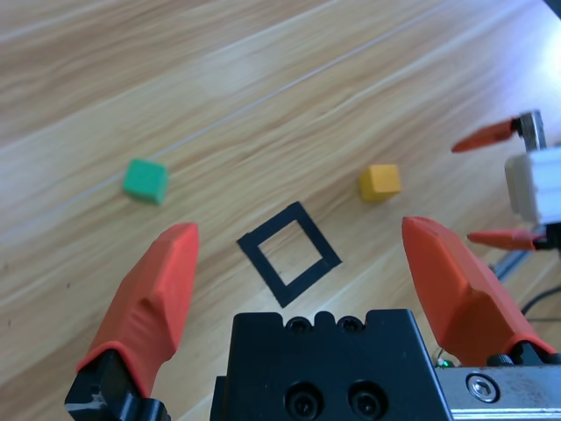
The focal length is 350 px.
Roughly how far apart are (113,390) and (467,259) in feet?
0.329

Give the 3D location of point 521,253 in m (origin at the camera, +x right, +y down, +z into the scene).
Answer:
(0.359, 0.059, 0.505)

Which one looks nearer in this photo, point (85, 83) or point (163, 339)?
point (163, 339)

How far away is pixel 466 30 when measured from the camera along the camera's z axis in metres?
0.624

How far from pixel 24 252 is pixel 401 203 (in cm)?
48.8

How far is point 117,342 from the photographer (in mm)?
79

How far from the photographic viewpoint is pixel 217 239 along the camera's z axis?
0.439 m

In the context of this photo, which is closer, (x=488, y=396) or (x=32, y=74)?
(x=488, y=396)

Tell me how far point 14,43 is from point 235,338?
573 mm

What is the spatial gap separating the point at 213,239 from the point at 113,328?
35.8 cm

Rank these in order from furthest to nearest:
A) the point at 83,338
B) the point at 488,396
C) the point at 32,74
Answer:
the point at 32,74
the point at 83,338
the point at 488,396

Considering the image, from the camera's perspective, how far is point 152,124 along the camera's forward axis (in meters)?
0.462

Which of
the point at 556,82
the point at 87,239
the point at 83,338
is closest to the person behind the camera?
the point at 83,338

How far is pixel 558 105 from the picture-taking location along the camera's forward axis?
0.621m

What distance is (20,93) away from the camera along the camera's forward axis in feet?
1.444

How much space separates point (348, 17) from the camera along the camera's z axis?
0.576 meters

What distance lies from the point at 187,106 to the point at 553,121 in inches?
24.84

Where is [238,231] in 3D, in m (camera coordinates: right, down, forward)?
(-0.053, 0.024, 0.447)

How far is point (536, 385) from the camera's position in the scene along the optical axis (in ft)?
0.225

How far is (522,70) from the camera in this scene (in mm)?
626

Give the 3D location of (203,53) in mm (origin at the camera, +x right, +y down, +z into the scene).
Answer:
(-111, -234, 504)

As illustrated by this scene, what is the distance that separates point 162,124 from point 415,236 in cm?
41.8

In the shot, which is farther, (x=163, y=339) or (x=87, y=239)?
(x=87, y=239)
